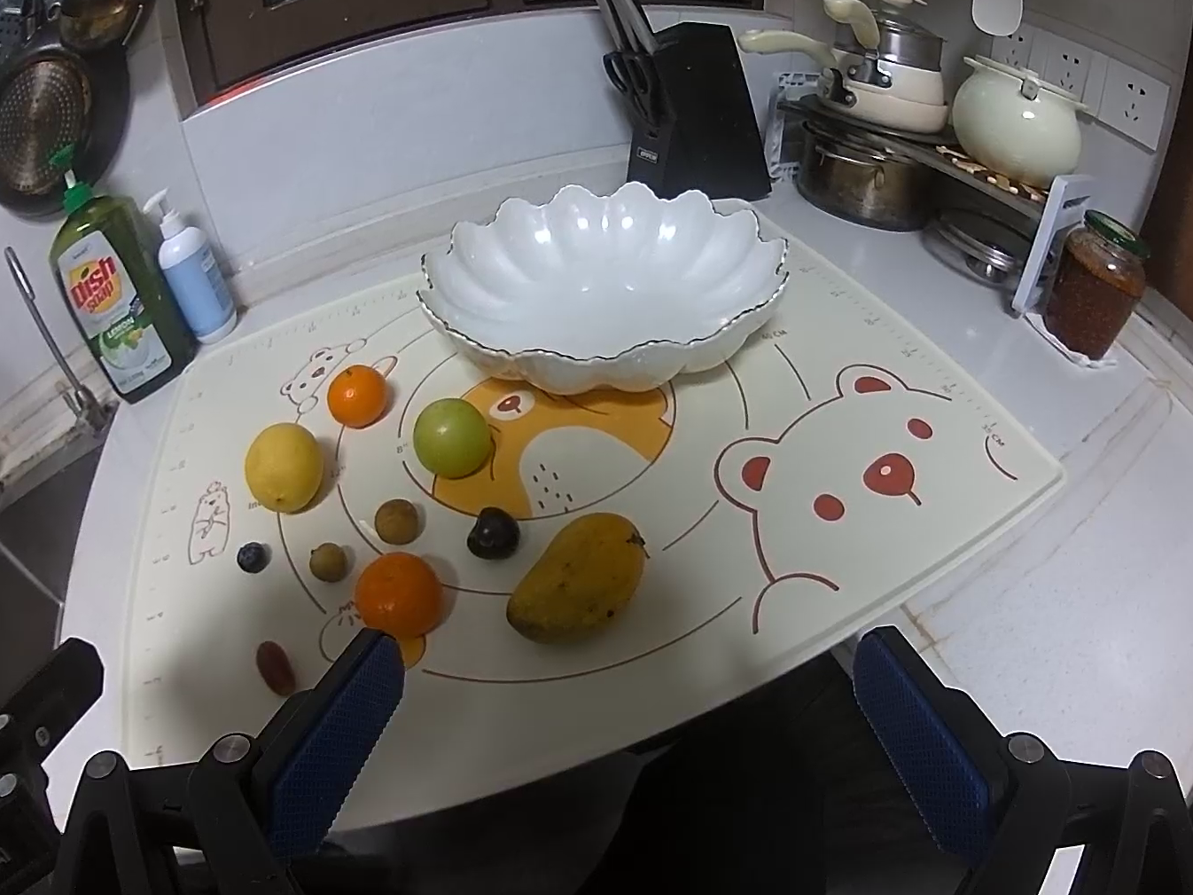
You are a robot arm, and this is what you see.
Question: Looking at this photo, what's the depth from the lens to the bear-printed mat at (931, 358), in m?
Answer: 0.412 metres

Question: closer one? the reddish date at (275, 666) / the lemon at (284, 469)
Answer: the reddish date

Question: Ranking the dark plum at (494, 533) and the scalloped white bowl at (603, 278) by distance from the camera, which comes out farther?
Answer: the scalloped white bowl

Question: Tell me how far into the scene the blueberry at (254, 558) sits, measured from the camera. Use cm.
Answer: 28.1 centimetres

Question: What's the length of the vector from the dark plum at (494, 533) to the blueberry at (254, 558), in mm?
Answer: 163 millimetres

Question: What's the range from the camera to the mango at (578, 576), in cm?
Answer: 25.0 centimetres

